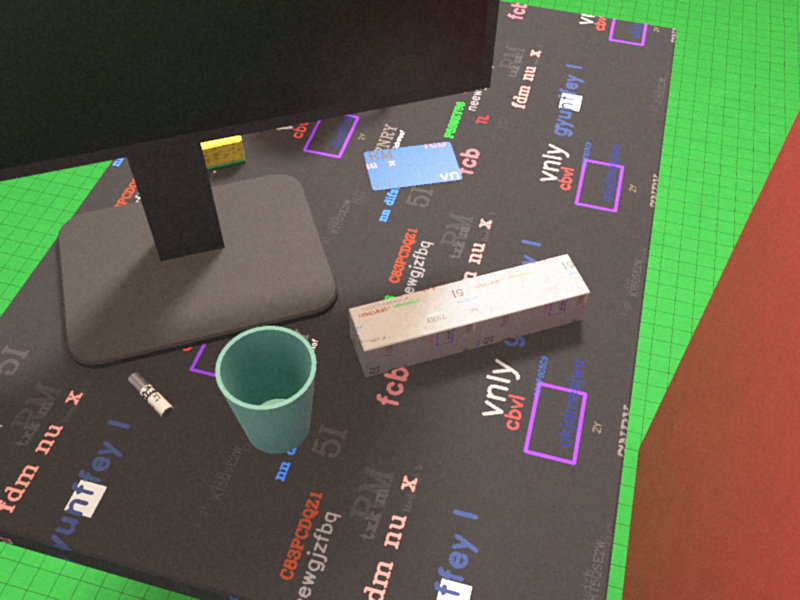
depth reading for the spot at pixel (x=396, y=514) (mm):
590
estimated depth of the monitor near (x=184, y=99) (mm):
593
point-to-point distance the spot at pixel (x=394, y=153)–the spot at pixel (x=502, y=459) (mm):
338
